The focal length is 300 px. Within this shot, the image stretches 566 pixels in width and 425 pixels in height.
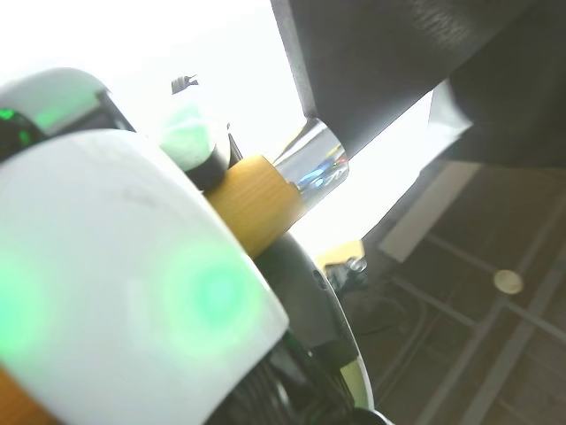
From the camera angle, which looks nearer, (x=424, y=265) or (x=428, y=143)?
(x=428, y=143)

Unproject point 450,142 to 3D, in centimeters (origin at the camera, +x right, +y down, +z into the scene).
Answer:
(37.5, -23.2, 69.2)

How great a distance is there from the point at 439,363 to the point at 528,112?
176.7 cm

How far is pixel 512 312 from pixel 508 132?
168.0cm

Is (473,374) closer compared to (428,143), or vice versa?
(428,143)

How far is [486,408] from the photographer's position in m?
1.79

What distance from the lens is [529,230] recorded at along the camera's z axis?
82.41 inches

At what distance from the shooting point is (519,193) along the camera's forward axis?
2204 millimetres

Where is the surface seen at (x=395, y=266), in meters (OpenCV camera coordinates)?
(0.772, 0.209, 2.235)

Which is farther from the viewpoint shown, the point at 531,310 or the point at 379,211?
the point at 531,310

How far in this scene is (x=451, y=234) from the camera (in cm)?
224.5

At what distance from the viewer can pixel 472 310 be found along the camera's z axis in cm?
204.0

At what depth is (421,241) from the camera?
2.26 meters

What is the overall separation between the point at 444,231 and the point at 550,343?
0.98 meters

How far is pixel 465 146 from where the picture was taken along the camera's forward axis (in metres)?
0.81

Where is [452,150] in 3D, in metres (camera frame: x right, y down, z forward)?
(0.446, -0.248, 0.815)

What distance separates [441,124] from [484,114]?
143 mm

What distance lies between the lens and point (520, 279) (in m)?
2.00

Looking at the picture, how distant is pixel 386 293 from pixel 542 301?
3.383 ft

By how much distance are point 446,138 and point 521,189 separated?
2.10m

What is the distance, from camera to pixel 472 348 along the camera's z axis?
1.96 metres
